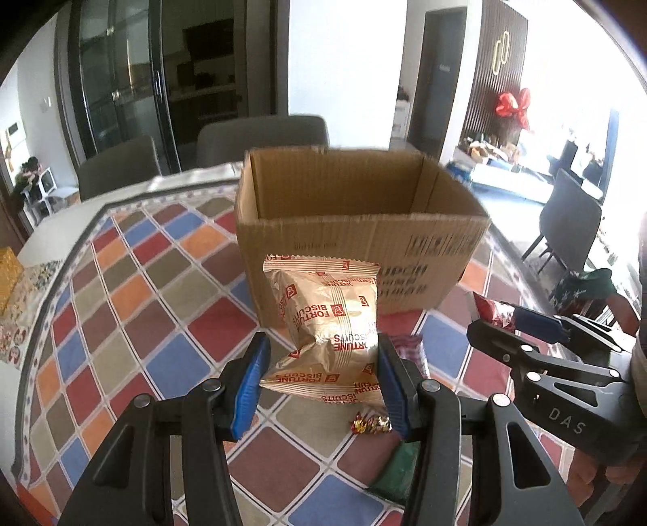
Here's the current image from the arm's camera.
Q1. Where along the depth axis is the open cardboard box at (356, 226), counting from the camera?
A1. 176 mm

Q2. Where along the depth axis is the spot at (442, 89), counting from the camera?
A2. 2122 mm

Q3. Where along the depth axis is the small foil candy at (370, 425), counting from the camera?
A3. 197 mm

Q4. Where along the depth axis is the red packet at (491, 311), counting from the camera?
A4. 136 mm

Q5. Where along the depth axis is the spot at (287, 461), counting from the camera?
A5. 182 mm

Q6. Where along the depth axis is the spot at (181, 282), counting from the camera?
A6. 316 mm

